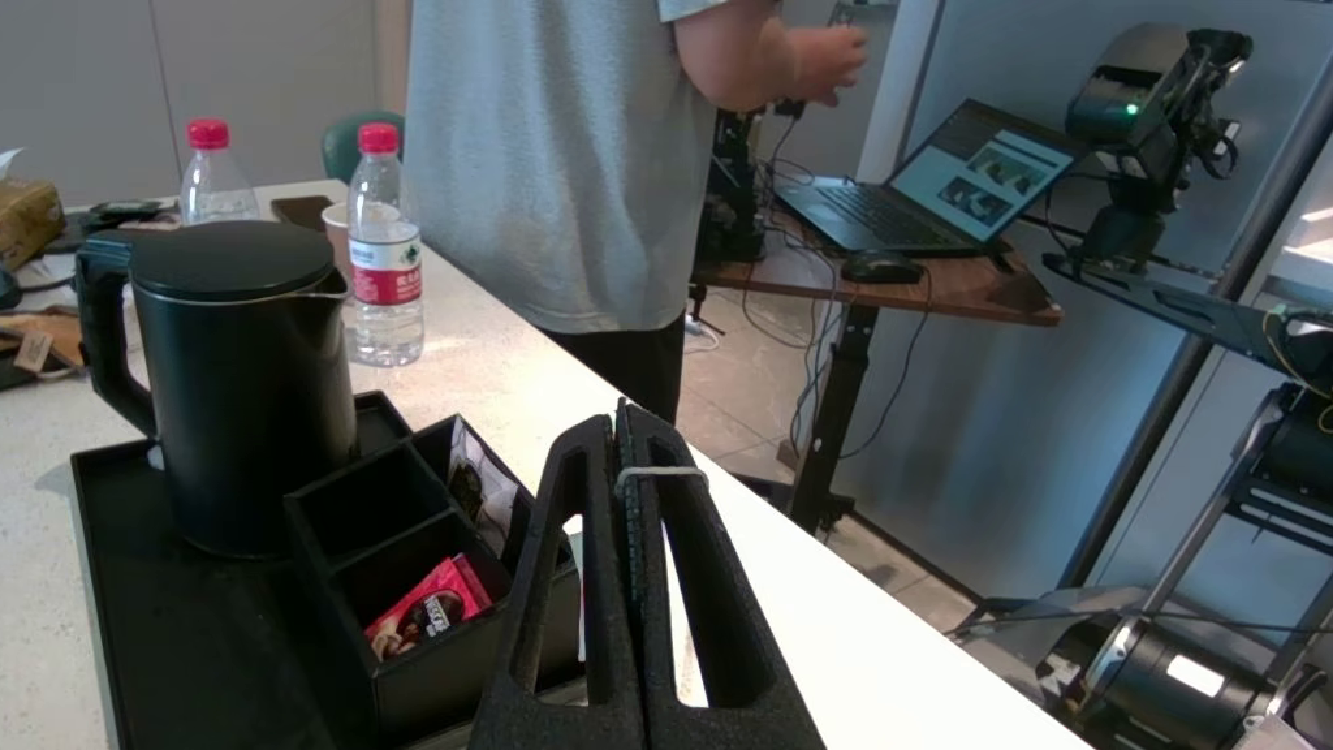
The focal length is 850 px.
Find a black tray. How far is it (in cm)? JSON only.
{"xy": [251, 740], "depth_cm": 44.6}
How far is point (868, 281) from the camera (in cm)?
119.8
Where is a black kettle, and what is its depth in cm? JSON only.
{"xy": [240, 288], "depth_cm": 47.7}
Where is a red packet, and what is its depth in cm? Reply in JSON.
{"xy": [448, 597], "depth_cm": 46.9}
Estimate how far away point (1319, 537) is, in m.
1.019
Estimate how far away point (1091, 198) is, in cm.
124.0
